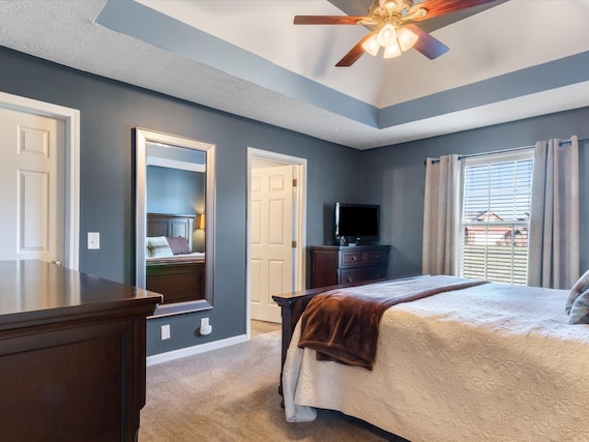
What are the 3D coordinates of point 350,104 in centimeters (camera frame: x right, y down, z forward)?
(57, -119, 376)

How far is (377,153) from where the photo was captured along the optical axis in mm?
5060

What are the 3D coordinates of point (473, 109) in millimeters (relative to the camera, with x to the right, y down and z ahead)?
(1680, -1051, 3511)

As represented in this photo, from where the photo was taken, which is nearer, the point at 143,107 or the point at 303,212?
the point at 143,107

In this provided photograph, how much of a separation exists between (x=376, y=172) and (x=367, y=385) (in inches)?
139

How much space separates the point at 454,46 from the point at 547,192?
163 cm

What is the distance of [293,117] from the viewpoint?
3720mm

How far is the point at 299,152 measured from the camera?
14.3 ft

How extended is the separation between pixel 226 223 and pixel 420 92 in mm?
2365

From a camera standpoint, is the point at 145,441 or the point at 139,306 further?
the point at 145,441

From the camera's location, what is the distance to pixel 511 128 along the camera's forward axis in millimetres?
3913

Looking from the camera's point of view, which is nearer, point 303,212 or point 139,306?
point 139,306

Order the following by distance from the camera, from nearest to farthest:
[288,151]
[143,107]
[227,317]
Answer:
[143,107], [227,317], [288,151]

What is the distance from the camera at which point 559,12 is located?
2.81m

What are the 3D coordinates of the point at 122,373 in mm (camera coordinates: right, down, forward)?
(-385, 341, 811)

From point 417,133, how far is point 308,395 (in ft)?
10.8

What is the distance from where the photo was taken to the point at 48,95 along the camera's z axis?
2496mm

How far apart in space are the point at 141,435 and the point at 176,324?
126cm

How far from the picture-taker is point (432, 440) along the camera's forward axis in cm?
173

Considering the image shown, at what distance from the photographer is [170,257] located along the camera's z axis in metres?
3.15

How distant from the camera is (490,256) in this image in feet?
13.5

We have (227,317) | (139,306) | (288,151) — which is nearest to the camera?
(139,306)

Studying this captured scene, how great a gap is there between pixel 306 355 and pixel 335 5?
2.58 m
